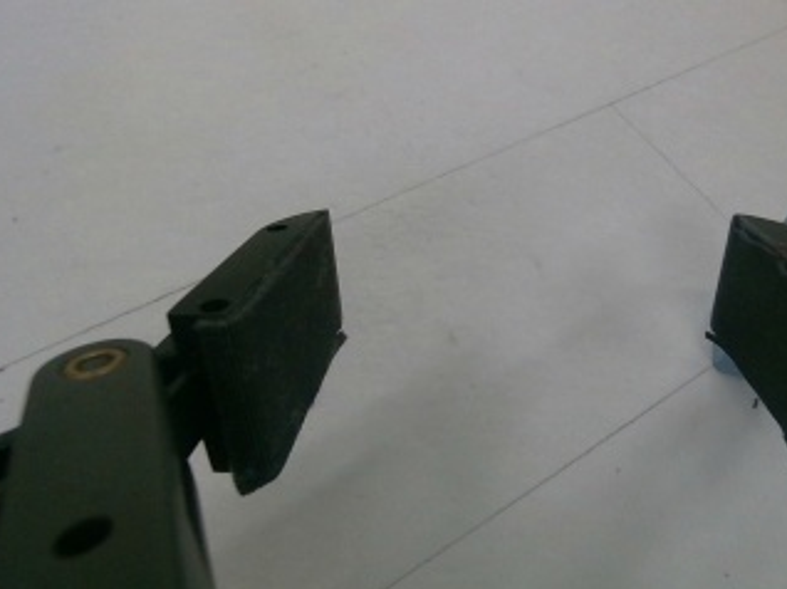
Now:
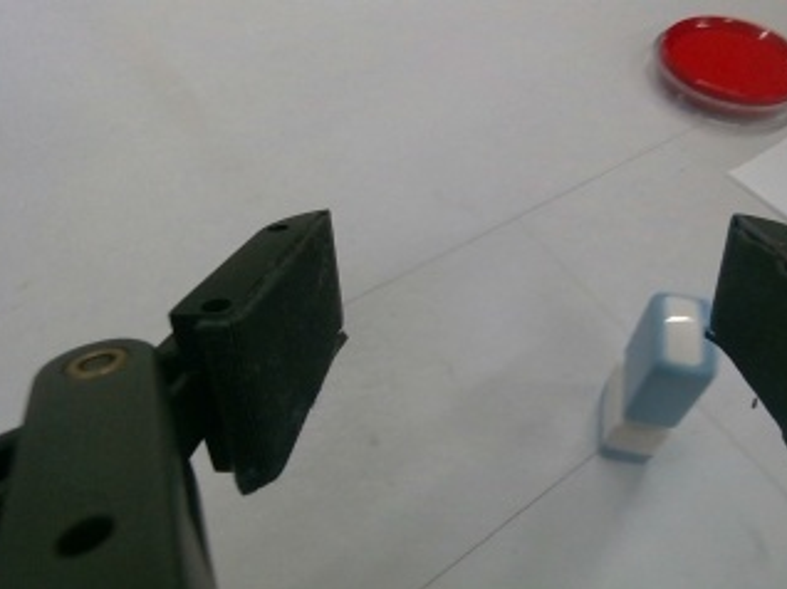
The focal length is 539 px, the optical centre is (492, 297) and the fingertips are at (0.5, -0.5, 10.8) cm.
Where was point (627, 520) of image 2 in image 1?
[749, 442]
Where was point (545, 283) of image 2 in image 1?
[647, 176]
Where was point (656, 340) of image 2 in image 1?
out of view
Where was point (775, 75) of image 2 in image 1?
out of view
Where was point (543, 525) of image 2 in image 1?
[650, 442]
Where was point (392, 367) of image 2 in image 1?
[470, 258]
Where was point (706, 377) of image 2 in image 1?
out of view
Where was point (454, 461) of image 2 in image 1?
[545, 365]
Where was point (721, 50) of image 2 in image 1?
out of view
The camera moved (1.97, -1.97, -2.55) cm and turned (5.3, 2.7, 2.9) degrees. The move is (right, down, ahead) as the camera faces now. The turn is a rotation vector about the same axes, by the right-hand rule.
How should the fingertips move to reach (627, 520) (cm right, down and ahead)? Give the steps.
Same point in image 1: (749, 442)
Lens distortion: small
Corrected for the turn = (749, 442) rotated by (-5.3, -2.7, -2.9) degrees = (733, 480)
Shift in x = 733 - 627 = 106 px
Pixels from centre = 733 - 492 = 241 px
Depth = (focal length · move right - pixels from centre · move ahead) / shift = (539 · 1.97 - 241 · (-2.55)) / 106 = (1061.83 - (-614.55)) / 106 = 1676.38 / 106 = 15.8 cm
Right of the camera = (x - centre x) · depth / focal length = (627 - 492) · 15.8 / 539 = 4.0 cm
Down from the camera = (y - centre y) · depth / focal length = (520 - 297) · 15.8 / 539 = 6.5 cm
Offset = (right, down, depth) - fingertips = (4.0, 6.5, 15.8) - (0.5, -0.5, 10.8) = (3.5, 7.0, 5.0) cm
Between the fingers? no
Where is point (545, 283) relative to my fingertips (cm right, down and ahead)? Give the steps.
Same point in image 1: (647, 176)
Lens distortion: small
Corrected for the turn = (647, 176) rotated by (-5.3, -2.7, -2.9) degrees = (613, 222)
Shift in x = 613 - 545 = 68 px
Pixels from centre = 613 - 492 = 121 px
Depth = (focal length · move right - pixels from centre · move ahead) / shift = (539 · 1.97 - 121 · (-2.55)) / 68 = (1061.83 - (-308.55)) / 68 = 1370.38 / 68 = 20.2 cm
Right of the camera = (x - centre x) · depth / focal length = (545 - 492) · 20.2 / 539 = 2.0 cm
Down from the camera = (y - centre y) · depth / focal length = (283 - 297) · 20.2 / 539 = -0.5 cm
Offset = (right, down, depth) - fingertips = (2.0, -0.5, 20.2) - (0.5, -0.5, 10.8) = (1.5, 0.0, 9.4) cm
Between the fingers? no
